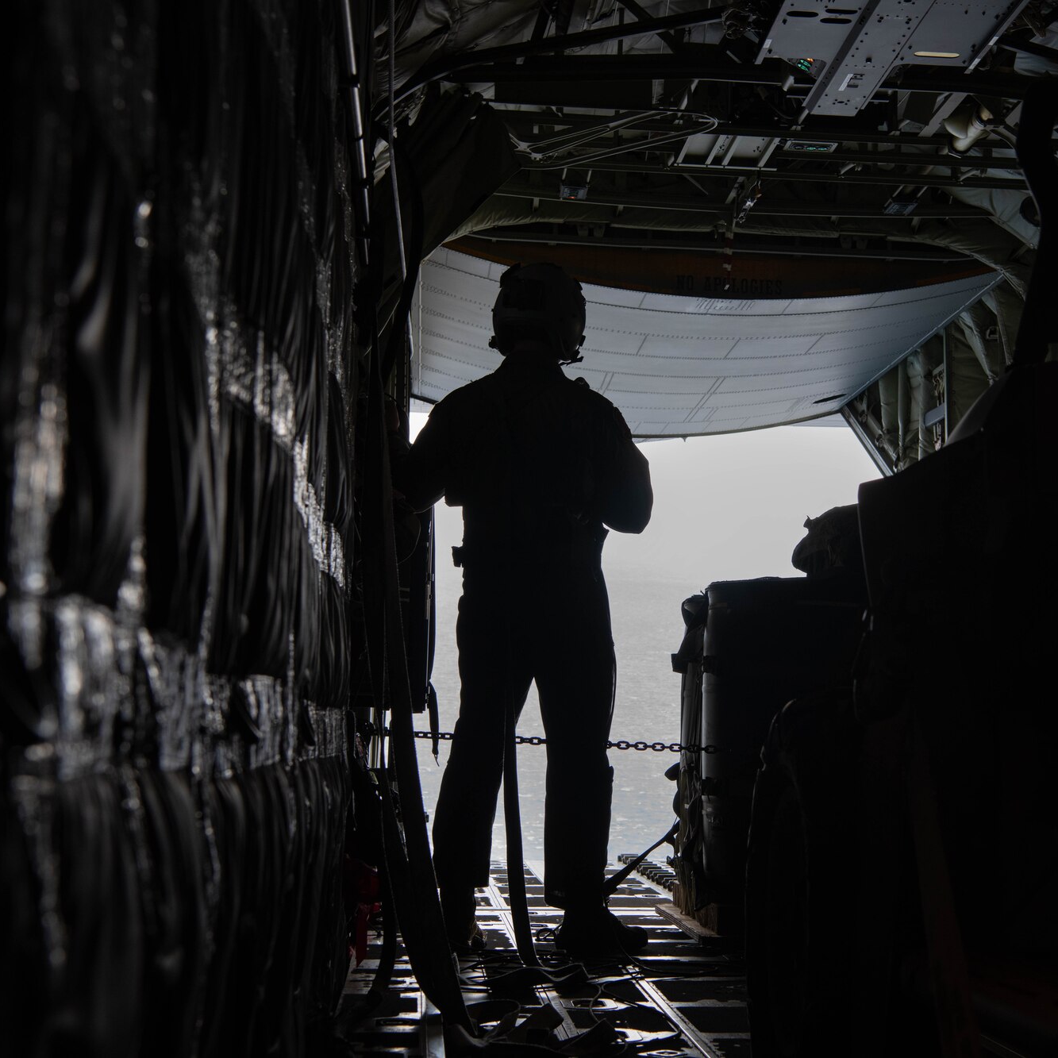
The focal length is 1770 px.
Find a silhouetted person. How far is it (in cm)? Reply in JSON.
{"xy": [530, 598], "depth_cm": 491.1}
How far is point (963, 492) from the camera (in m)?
3.25
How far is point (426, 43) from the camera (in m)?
6.57
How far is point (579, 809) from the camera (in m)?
4.92
